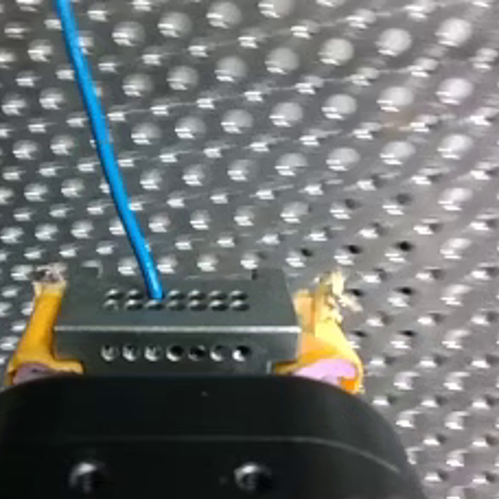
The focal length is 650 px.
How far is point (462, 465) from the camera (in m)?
0.29
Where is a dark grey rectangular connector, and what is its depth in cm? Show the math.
Pixel: (222, 327)
Edge pixels: (55, 328), (295, 320)
Size in the image = √((295 − 55)² + (328 − 320)²) = 240 px
Real size ≈ 4.4 cm
Distance = focal length × real size / size in the image = 650 × 4.4 / 240 = 11.9 cm
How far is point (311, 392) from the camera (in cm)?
8.6
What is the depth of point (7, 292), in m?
0.34
